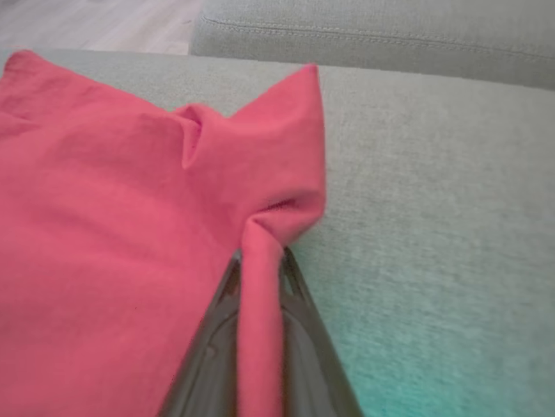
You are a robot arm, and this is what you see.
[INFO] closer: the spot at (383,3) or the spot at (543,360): The spot at (543,360)
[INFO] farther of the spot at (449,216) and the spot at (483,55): The spot at (483,55)
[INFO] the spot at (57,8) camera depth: 52.6 in
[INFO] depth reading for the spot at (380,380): 3.6 in
